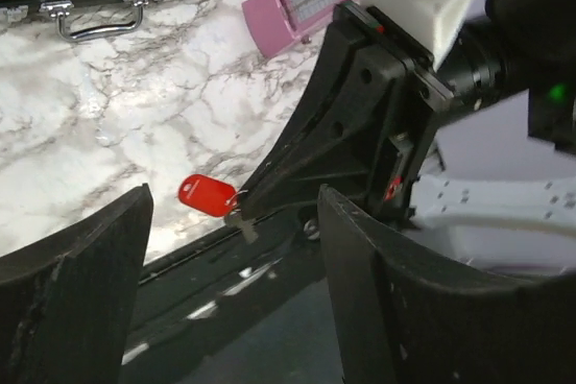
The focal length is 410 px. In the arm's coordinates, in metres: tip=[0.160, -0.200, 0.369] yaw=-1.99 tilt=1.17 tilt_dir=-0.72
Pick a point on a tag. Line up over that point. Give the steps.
Tag: at (204, 193)
Where the gripper would land: (56, 216)
Error right in the image ~ 0.038 m
Error up in the image ~ 0.009 m
Image right, in the arm's axes = (cos(yaw), sin(yaw)) = (cos(-1.99), sin(-1.99)) = (-0.407, -0.913)
Image up, in the arm's axes = (-sin(yaw), cos(yaw)) = (0.913, -0.407)
Move = error right * image right + error up * image up = 0.038 * (-0.407, -0.913) + 0.009 * (0.913, -0.407) = (-0.007, -0.038) m
Target = tip + move = (0.160, -0.200) + (-0.007, -0.038) = (0.153, -0.238) m
Distance to move = sqrt((-0.007)**2 + (-0.038)**2) = 0.039 m
Lined up to begin with (within 0.02 m)? 0.039 >= 0.02, so no
